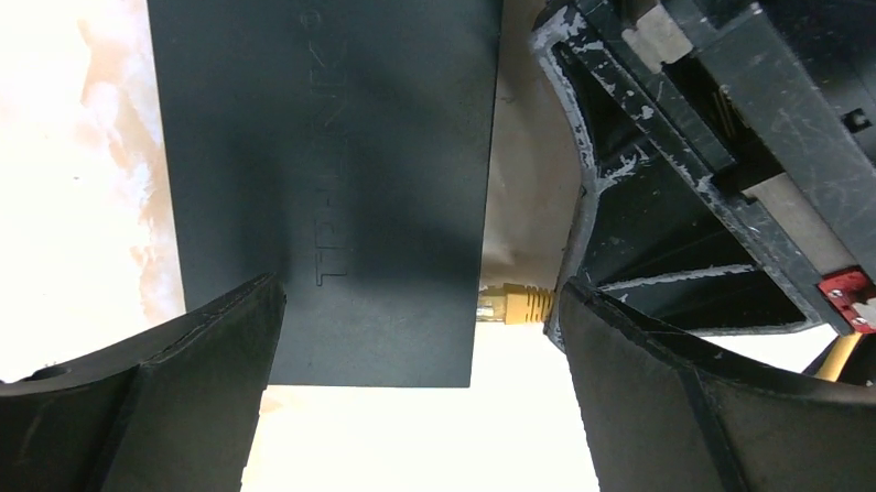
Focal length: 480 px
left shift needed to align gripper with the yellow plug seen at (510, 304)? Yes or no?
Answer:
no
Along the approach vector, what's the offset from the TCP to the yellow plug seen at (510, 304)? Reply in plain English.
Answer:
The axial distance from the jaws to the yellow plug seen at (510, 304) is 0.4 in.
